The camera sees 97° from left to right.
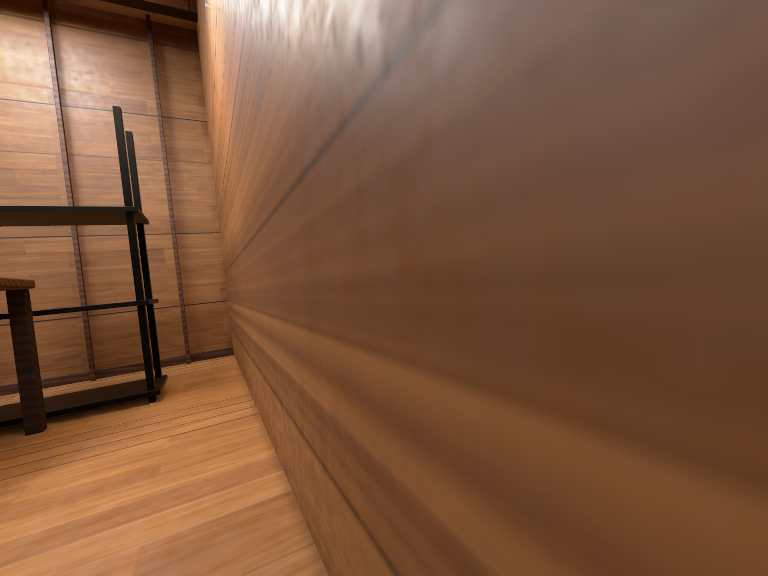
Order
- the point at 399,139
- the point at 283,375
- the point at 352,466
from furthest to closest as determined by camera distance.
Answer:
the point at 283,375, the point at 352,466, the point at 399,139

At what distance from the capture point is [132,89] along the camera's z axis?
3.137 m

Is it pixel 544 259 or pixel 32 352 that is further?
pixel 32 352

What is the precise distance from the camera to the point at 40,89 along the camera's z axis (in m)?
2.845

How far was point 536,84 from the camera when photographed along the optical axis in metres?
0.187

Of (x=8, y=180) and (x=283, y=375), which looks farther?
(x=8, y=180)

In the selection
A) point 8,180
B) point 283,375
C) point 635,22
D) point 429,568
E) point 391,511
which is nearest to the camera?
point 635,22

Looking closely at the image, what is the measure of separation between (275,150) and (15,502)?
1514 mm

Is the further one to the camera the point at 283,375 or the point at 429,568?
the point at 283,375

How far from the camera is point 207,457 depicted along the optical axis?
1351mm

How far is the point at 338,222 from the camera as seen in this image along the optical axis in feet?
1.562

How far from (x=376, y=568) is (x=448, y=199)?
52.2 centimetres

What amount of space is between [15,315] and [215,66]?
1.717 meters

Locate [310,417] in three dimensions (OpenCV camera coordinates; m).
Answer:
(-0.163, 0.286, 0.749)

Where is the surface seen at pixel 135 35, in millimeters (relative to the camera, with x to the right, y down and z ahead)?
(-2315, -2352, 3154)

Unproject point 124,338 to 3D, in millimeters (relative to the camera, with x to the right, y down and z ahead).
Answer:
(-2360, 459, 3080)

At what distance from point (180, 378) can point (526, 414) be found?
3.087m

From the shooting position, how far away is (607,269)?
0.539 ft

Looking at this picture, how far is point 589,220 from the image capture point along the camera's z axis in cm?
17.0

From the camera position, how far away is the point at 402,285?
338mm

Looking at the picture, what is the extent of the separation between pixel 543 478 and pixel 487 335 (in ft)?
0.307

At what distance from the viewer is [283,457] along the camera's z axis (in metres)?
1.167

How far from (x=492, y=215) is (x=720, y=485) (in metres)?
0.168
